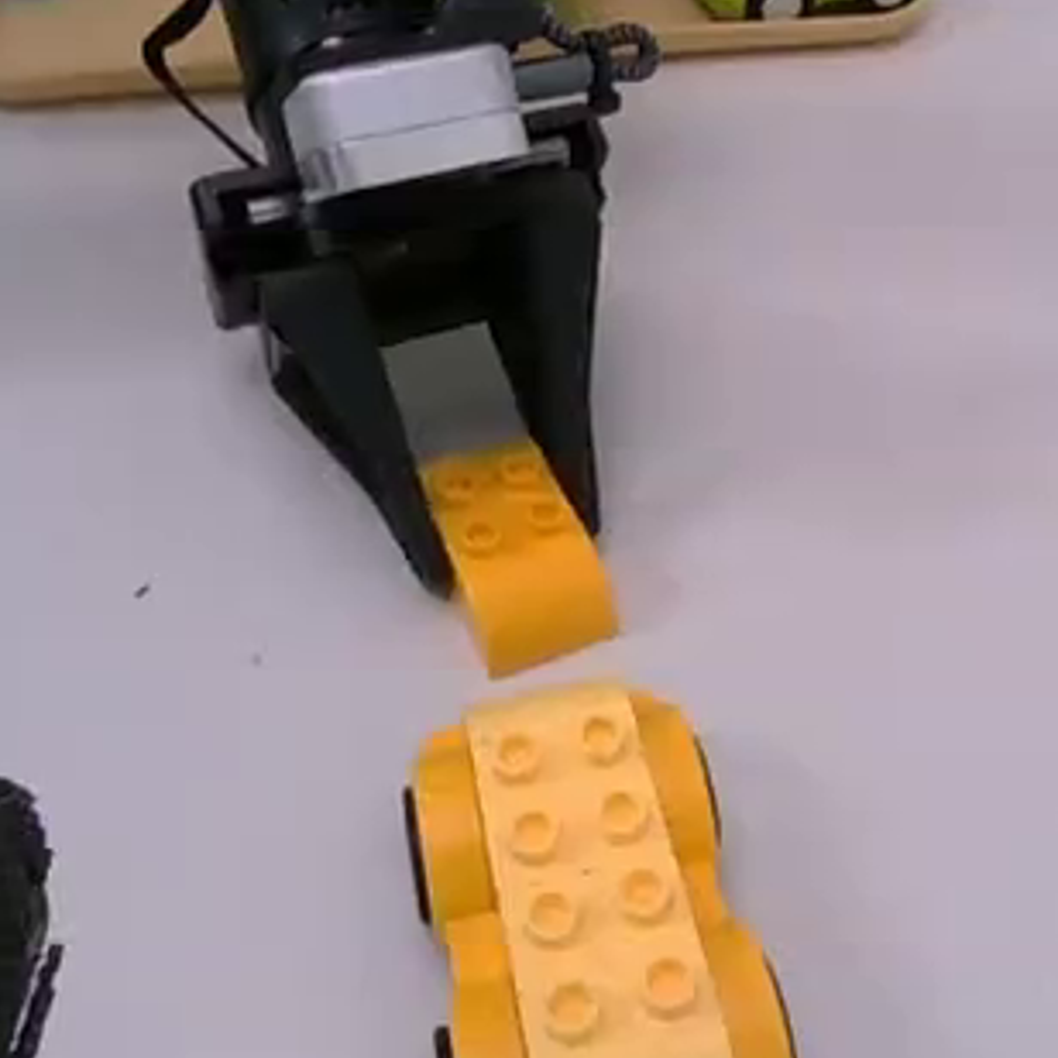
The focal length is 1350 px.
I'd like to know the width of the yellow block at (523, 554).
3.2 cm.

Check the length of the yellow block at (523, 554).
5.4 cm.

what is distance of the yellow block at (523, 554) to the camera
31.4 cm.

